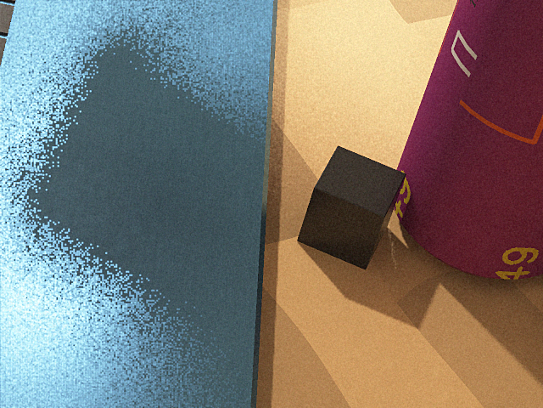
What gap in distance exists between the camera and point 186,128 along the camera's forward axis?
0.613 meters

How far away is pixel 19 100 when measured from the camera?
1.982 ft

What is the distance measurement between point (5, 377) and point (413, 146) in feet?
0.533

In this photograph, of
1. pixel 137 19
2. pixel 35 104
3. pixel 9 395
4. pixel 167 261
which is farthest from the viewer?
pixel 137 19

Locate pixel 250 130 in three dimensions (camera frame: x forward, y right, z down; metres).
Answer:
(0.620, -0.007, -0.025)

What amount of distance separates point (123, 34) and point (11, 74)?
0.159 ft

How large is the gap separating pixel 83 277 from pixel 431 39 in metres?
0.210

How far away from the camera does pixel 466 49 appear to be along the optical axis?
56.2 centimetres

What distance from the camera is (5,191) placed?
1.873 feet

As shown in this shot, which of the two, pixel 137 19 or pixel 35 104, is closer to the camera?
pixel 35 104

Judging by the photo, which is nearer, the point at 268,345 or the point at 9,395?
the point at 9,395

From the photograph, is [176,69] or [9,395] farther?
[176,69]

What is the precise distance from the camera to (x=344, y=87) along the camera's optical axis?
2.194 ft

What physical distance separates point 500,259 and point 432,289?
0.024 metres

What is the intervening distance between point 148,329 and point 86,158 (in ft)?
0.246

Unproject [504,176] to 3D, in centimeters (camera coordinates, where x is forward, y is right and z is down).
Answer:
(57.3, 7.3, -0.9)

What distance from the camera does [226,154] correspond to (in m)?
0.608

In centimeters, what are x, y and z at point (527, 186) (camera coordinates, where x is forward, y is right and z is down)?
(57.5, 8.0, -0.5)

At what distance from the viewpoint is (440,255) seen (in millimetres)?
601

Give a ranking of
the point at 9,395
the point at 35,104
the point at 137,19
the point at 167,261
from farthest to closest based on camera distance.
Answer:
1. the point at 137,19
2. the point at 35,104
3. the point at 167,261
4. the point at 9,395

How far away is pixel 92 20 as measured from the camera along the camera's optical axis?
0.644 m

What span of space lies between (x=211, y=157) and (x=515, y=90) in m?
0.108

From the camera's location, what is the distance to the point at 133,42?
0.640 m
